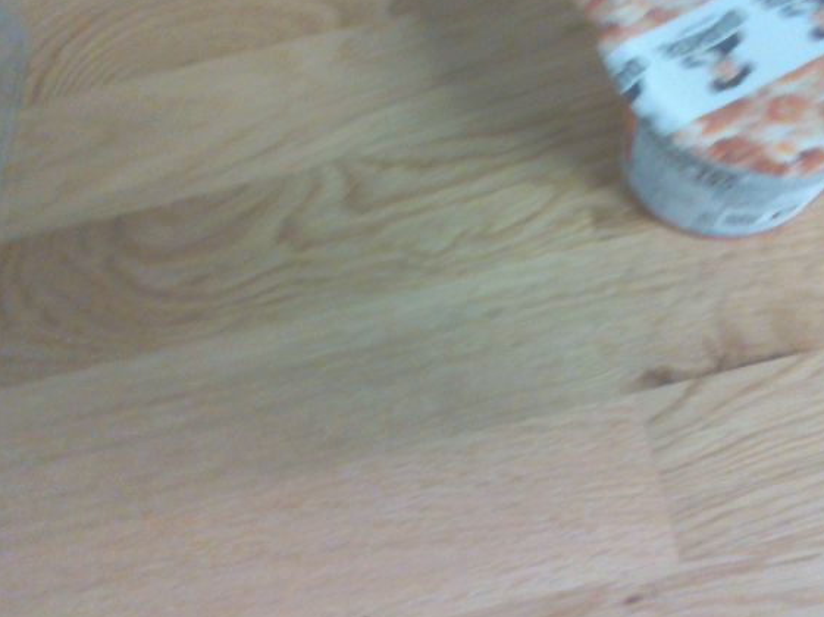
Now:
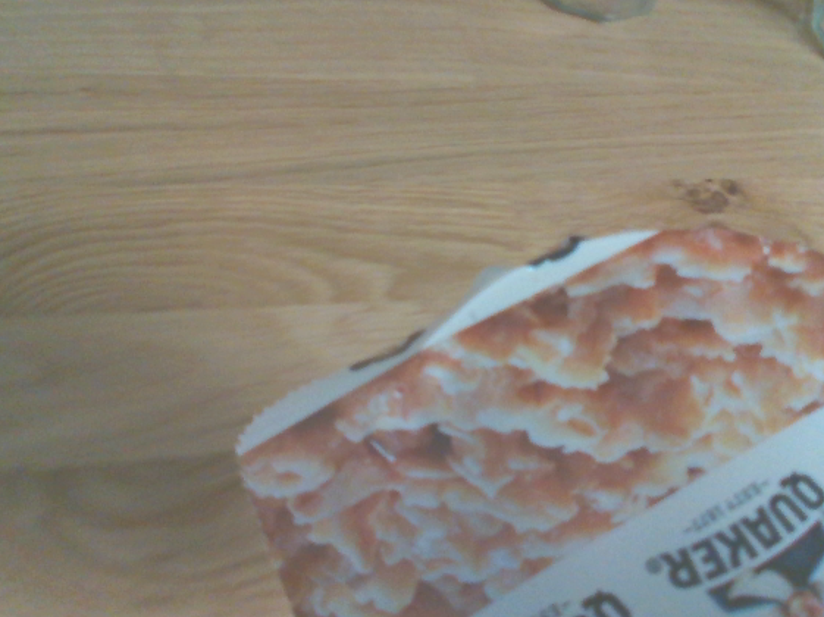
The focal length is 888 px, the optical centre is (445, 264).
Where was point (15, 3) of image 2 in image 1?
out of view
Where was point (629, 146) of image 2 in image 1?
out of view
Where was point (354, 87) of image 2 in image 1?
out of view
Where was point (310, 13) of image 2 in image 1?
out of view
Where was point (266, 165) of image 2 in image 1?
out of view
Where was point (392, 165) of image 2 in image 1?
out of view
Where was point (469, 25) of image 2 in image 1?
out of view
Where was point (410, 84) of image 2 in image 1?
out of view
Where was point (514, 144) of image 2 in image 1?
out of view
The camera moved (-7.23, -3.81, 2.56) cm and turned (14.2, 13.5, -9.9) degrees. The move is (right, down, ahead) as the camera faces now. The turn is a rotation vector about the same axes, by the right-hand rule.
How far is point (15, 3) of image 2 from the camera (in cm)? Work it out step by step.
Same point in image 1: out of view, so can't triangulate
Depth ~ 32.7 cm
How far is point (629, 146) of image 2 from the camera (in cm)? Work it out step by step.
Same point in image 1: out of view, so can't triangulate
Depth ~ 37.1 cm
